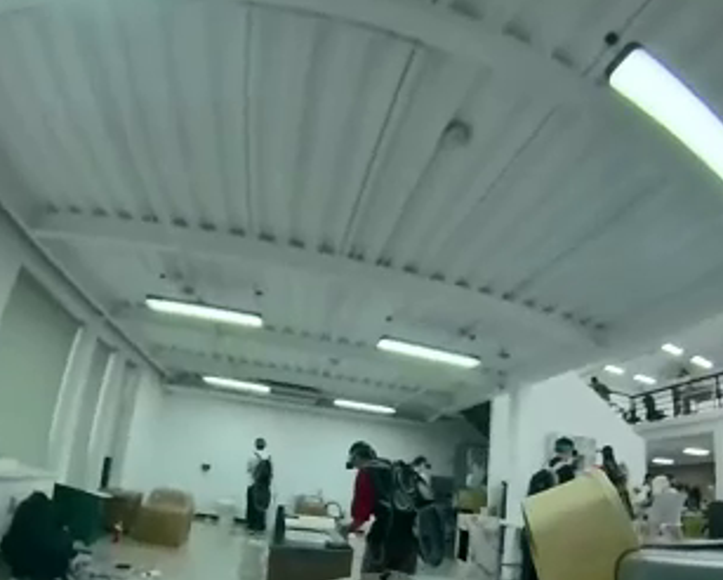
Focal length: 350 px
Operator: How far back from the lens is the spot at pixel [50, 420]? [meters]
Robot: 3.08
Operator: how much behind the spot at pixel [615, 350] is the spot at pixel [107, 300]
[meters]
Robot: 0.78
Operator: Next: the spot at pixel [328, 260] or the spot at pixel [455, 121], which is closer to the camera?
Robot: spot at pixel [455, 121]
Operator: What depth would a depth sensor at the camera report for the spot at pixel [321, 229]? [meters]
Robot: 2.72
